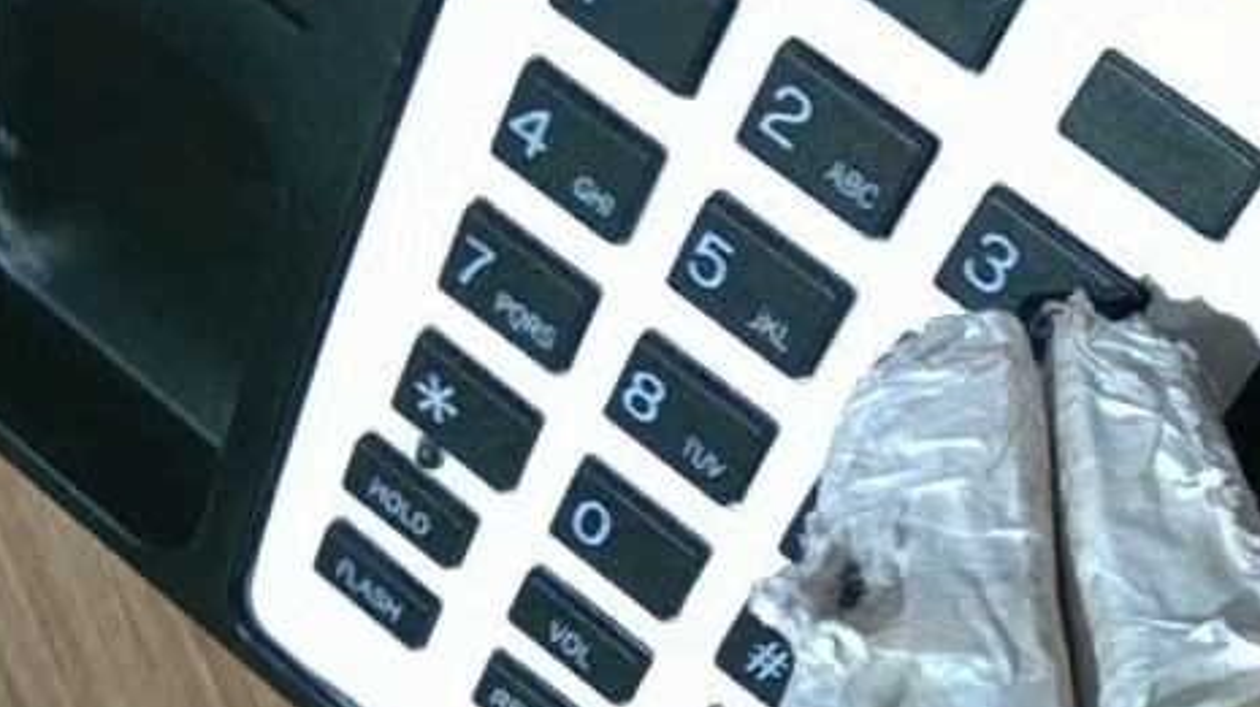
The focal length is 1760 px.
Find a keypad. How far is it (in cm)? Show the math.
Location: (825, 134)
Edges: (758, 88), (911, 191)
Size in pixels = √((911 − 758)² + (191 − 88)²) = 184 px
Actual size ≈ 1.4 cm
Distance from the camera = focal length × actual size / size in pixels = 1760 × 1.4 / 184 = 13.4 cm
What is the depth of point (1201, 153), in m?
0.120
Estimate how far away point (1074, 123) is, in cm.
12.3
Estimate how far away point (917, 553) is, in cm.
9.8
